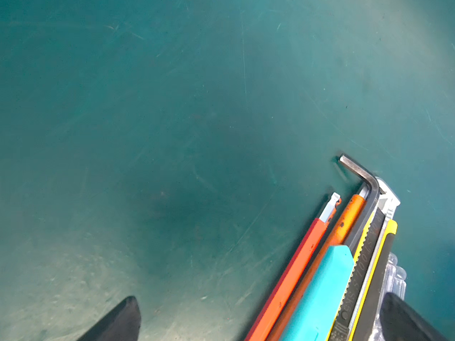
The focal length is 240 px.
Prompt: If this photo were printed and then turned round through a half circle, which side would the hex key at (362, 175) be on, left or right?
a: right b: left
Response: b: left

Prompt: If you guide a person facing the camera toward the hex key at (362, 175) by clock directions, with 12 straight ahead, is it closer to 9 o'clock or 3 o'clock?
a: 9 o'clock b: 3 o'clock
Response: a: 9 o'clock

